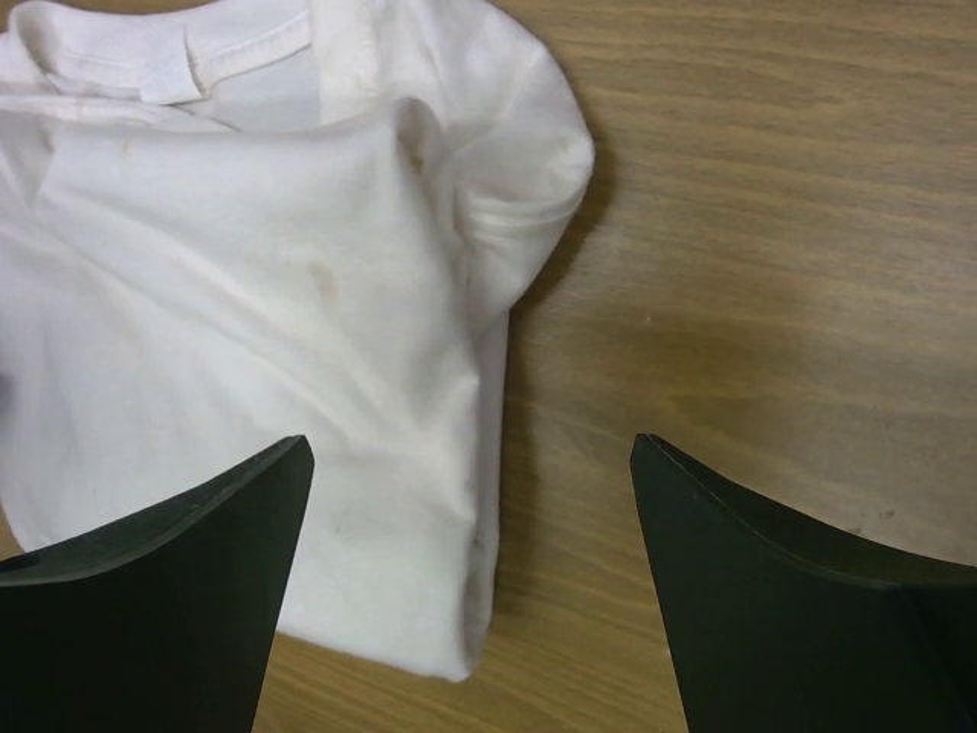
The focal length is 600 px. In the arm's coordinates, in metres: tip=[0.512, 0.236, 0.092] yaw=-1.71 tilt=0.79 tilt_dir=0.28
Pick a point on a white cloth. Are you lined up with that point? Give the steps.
White cloth: pixel (283, 213)
Where the gripper would land if lowered straight down: (548, 394)
Offset right in the picture ≈ -0.068 m
Offset up in the picture ≈ 0.061 m
Picture right, in the arm's axes = (cos(yaw), sin(yaw)) = (cos(-1.71), sin(-1.71)) = (-0.139, -0.990)
Picture up, in the arm's axes = (-sin(yaw), cos(yaw)) = (0.990, -0.139)
Move = offset right × picture right + offset up × picture up = -0.068 × (-0.139, -0.990) + 0.061 × (0.990, -0.139) = (0.070, 0.059) m
Goal = tip + move = (0.512, 0.236) + (0.070, 0.059) = (0.582, 0.295) m
Length of the move = √(0.070² + 0.059²) = 0.092 m
Lined up (within 0.02 m)? 0.092 ≥ 0.02, so no
